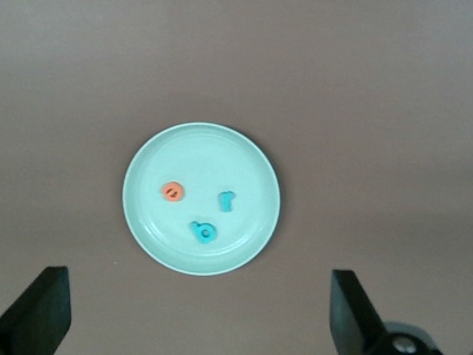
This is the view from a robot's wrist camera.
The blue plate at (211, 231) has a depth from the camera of 57.6 centimeters.
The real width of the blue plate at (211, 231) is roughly 19.8 centimeters.
